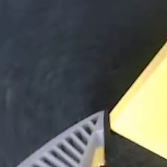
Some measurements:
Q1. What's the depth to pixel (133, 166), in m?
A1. Estimated at 0.121 meters.

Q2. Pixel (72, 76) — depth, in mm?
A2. Around 102 millimeters.

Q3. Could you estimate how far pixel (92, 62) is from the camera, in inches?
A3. Approximately 3.9 inches.

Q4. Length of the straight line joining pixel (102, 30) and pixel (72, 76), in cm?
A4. My estimate is 1.7 centimeters.

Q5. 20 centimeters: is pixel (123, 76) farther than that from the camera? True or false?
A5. False

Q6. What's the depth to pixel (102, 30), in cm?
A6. I'd estimate 9.3 centimeters.

